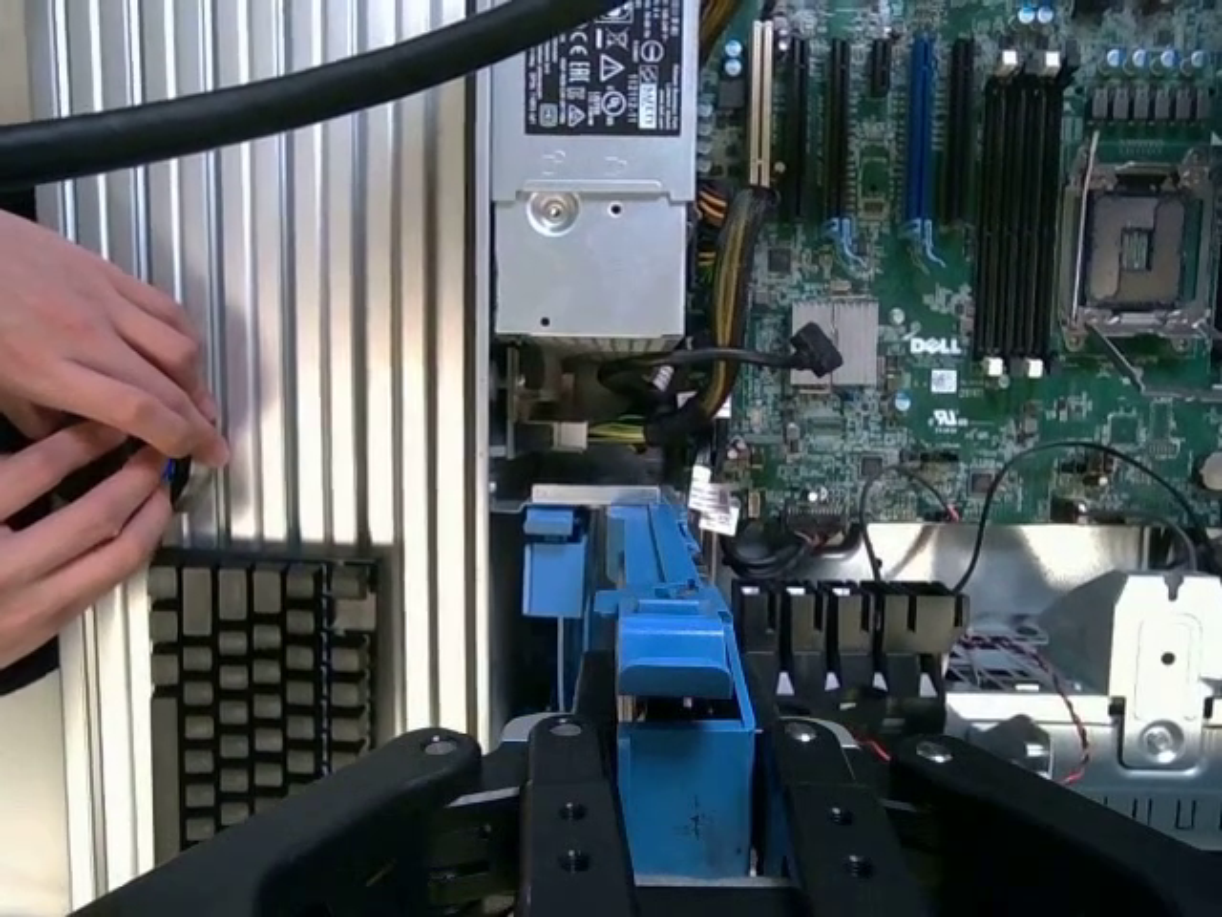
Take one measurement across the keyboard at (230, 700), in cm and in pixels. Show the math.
True size: about 12.1 cm
Opposite edges: (153, 700), (373, 700)
Apparent size = 373 - 153 = 220 px
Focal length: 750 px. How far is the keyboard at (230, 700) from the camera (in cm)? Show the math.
Depth = focal length * true size / apparent size = 750 * 12.1 / 220 = 41.2 cm
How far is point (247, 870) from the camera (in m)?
0.08
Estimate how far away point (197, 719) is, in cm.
40.6
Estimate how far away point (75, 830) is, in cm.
44.5
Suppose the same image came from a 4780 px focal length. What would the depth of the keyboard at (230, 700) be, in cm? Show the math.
Depth = focal length * true size / apparent size = 4780 * 12.1 / 220 = 262.9 cm
